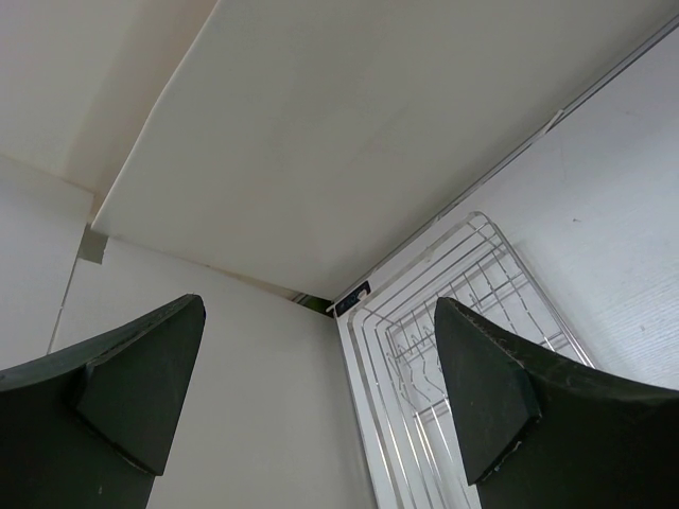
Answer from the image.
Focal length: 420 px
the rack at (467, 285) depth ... 71.6 cm.
